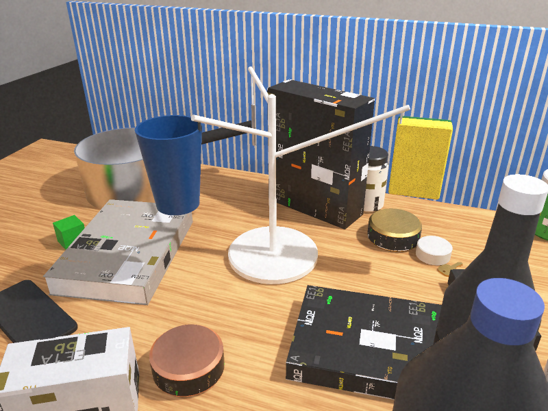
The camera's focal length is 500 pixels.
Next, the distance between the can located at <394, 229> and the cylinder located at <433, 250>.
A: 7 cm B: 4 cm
A
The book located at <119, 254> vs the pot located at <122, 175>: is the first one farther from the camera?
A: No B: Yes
A
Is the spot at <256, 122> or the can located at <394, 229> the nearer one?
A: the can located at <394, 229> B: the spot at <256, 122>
A
